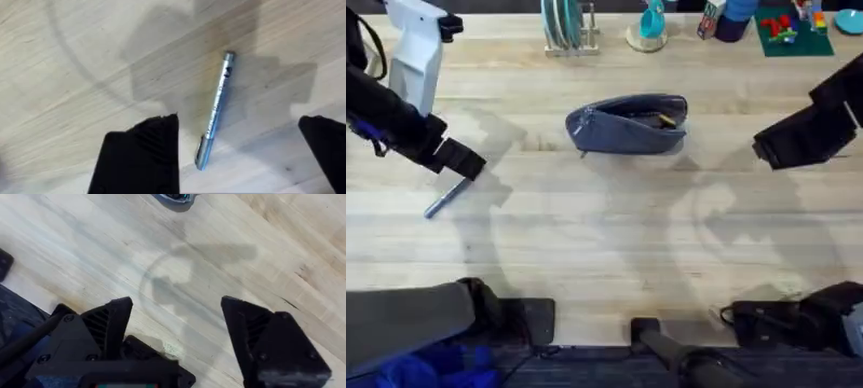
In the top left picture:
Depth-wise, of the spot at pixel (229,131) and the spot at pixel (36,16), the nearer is the spot at pixel (36,16).
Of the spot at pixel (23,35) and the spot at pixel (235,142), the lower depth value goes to the spot at pixel (23,35).
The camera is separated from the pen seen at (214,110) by 27.8cm.
